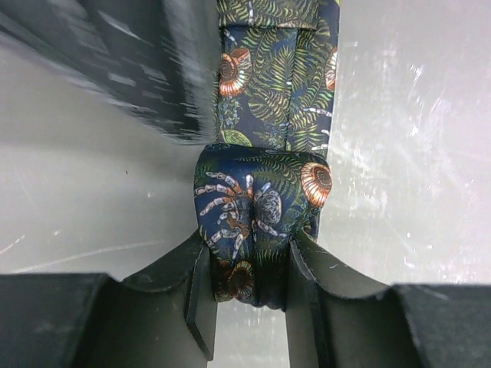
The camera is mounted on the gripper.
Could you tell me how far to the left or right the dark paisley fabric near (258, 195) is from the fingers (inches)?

right 0.1 inches

